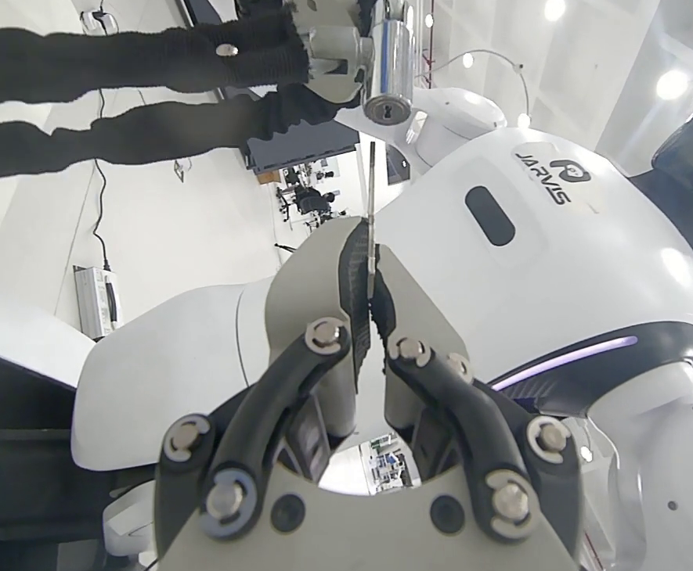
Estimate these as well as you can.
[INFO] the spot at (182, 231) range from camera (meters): 2.22
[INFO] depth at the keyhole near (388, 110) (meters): 0.12
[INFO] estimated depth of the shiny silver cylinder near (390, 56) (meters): 0.12
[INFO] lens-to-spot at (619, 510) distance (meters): 0.28
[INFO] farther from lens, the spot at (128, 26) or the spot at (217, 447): spot at (128, 26)
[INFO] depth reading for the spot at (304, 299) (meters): 0.10
